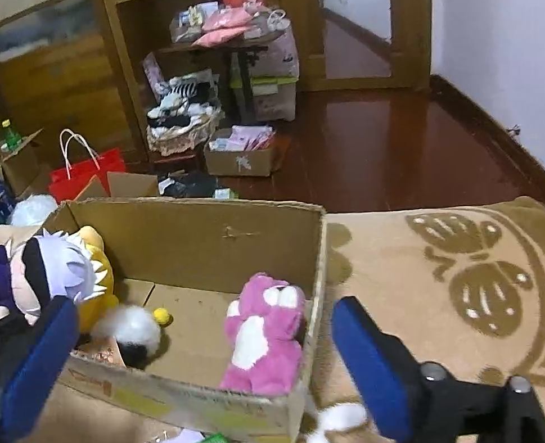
(1) For this photo, is the spot at (x=129, y=127) or the spot at (x=70, y=292) closer to the camera?
Solution: the spot at (x=70, y=292)
(2) Please identify which of the spot at (x=435, y=230) and the spot at (x=170, y=4) is nearest the camera.
Solution: the spot at (x=435, y=230)
(3) i need the depth for the spot at (x=164, y=62)
Solution: 130.2 cm
(4) Estimate the camera's range to the spot at (x=385, y=208).
Solution: 113.3 cm
(5) How far does the camera sit from the spot at (x=382, y=312)?
Solution: 29.4 cm
